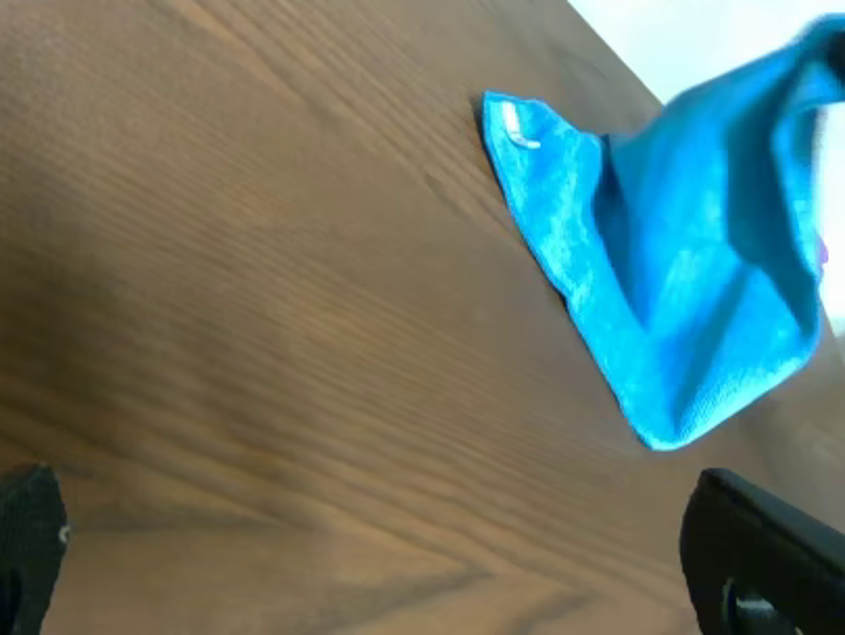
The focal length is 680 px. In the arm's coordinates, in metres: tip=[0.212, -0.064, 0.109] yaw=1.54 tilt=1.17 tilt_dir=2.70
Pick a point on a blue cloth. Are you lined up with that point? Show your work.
Blue cloth: at (664, 216)
Spot straight below the gripper: (32, 571)
Error right in the picture ≈ 0.313 m
Error up in the picture ≈ 0.230 m
Picture right, in the arm's axes = (cos(yaw), sin(yaw)) = (cos(1.54), sin(1.54)) = (0.031, 1.000)
Picture up, in the arm's axes = (-sin(yaw), cos(yaw)) = (-1.000, 0.031)
Move = error right · picture right + error up · picture up = 0.313 · (0.031, 1.000) + 0.230 · (-1.000, 0.031) = (-0.220, 0.320) m
New position = tip + move = (0.212, -0.064) + (-0.220, 0.320) = (-0.008, 0.256) m
Distance to move = √((-0.220)² + 0.320²) = 0.388 m
Lined up (within 0.02 m)? 0.388 ≥ 0.02, so no
